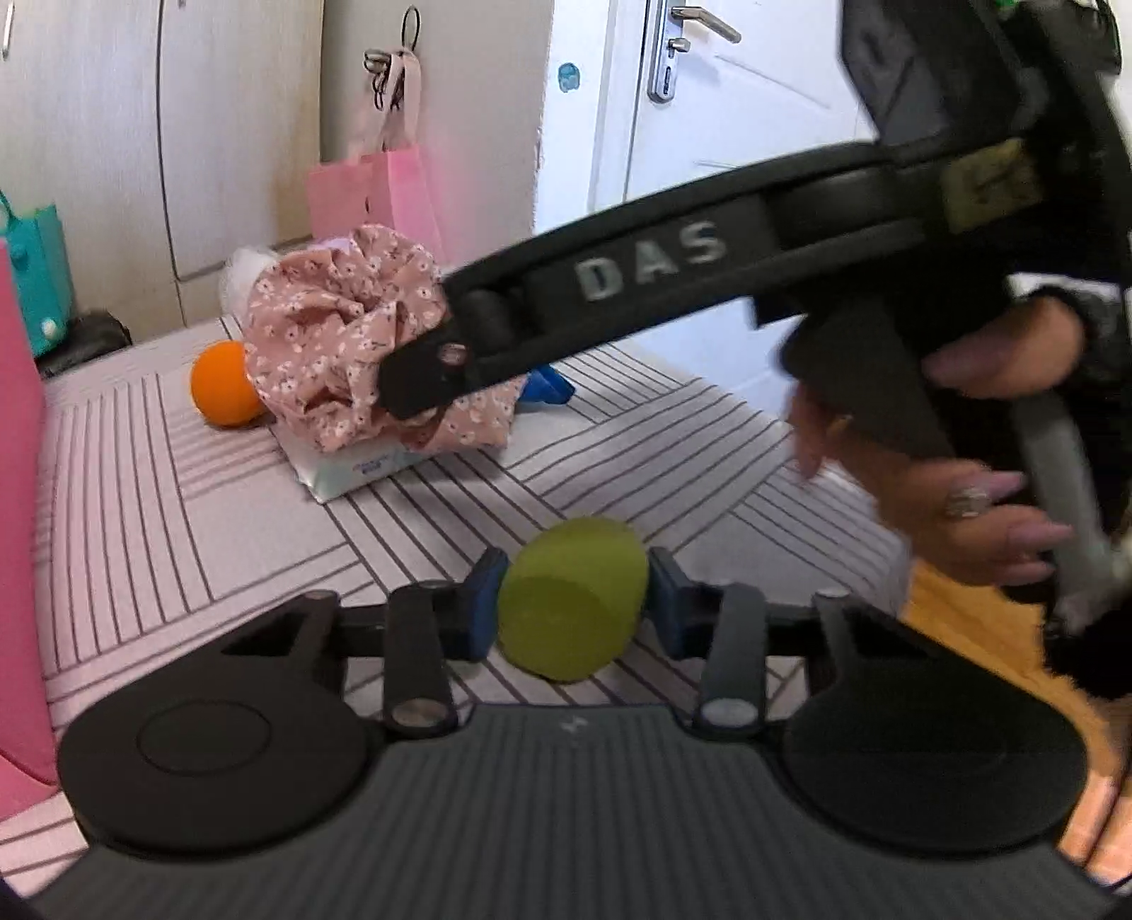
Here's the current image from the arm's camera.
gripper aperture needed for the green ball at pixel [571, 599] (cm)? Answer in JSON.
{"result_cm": 3.7}
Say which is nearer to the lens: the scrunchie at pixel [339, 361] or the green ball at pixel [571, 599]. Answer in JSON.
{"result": "green ball"}
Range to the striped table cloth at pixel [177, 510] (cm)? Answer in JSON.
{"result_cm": 17.0}
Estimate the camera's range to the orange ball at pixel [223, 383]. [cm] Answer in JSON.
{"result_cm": 19.5}
